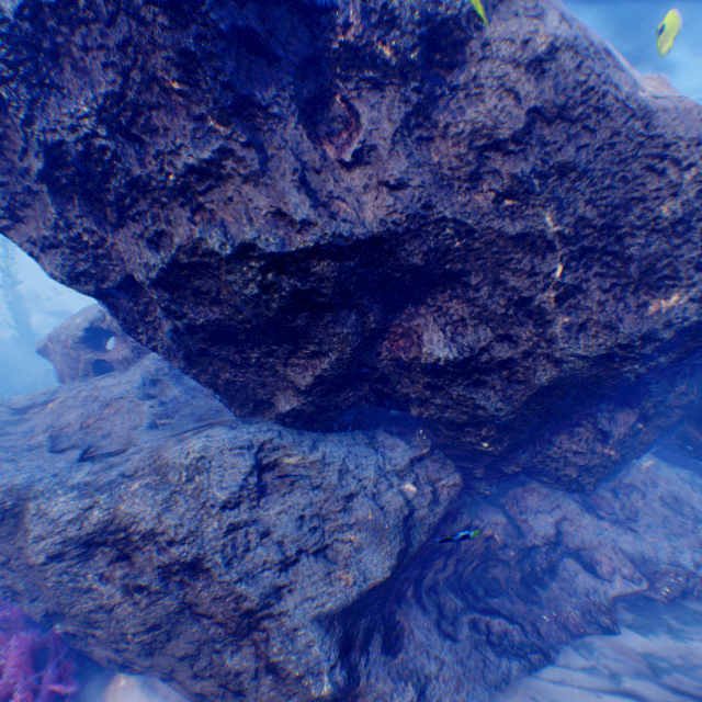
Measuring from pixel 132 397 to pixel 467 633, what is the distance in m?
6.30

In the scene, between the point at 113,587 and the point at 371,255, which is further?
the point at 113,587

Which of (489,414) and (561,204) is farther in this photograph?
(489,414)

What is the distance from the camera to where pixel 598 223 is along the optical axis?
11.7ft

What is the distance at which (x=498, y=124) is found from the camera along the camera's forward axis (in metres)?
3.36

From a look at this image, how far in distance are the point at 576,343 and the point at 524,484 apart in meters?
4.10

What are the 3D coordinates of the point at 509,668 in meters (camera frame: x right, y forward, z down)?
(2.19, 4.84, 4.38)

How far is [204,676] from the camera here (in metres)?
4.16

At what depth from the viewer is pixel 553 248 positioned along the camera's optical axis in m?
3.63

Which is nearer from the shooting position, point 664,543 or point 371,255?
point 371,255

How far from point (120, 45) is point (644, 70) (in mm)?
17629

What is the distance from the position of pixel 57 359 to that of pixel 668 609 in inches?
493

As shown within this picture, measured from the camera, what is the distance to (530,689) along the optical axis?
4.53m

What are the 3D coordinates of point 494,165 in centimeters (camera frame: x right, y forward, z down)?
(143, 350, -185)

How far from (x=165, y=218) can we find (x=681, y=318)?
5.35m

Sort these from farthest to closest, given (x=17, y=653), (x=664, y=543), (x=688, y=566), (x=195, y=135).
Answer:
(x=664, y=543) → (x=688, y=566) → (x=17, y=653) → (x=195, y=135)

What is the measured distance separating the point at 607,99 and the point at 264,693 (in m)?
7.13

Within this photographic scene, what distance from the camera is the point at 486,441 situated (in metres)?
4.75

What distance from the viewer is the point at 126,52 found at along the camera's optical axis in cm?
296

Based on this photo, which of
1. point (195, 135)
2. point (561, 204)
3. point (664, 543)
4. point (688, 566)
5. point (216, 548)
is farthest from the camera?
point (664, 543)

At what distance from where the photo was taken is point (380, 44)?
3406mm

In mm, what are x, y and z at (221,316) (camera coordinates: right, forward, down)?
(-1413, 3814, -375)

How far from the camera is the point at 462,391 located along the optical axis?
417 cm
